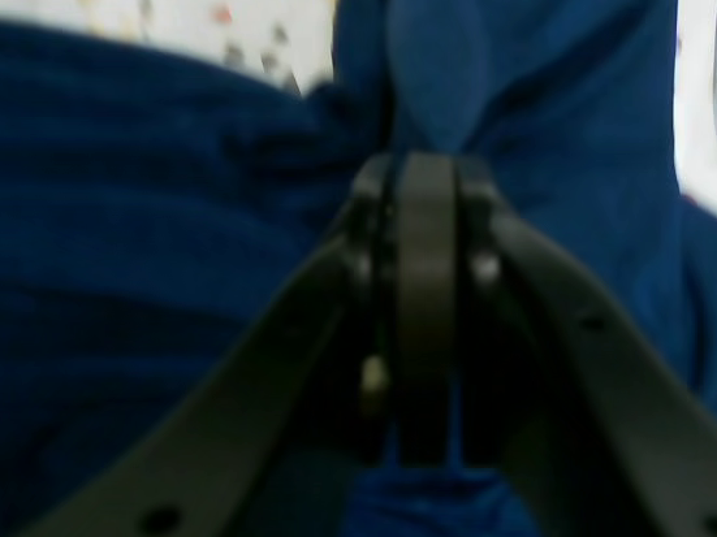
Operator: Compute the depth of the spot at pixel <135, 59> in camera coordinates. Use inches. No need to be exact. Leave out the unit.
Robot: 11
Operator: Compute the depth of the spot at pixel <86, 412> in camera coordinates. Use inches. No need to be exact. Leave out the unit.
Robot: 10
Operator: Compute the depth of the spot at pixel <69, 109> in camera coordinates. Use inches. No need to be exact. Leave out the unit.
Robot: 11
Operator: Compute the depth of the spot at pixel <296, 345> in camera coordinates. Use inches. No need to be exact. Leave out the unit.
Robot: 3
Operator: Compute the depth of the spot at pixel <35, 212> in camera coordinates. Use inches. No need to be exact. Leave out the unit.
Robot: 11
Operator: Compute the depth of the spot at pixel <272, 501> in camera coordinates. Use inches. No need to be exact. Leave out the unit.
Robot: 3
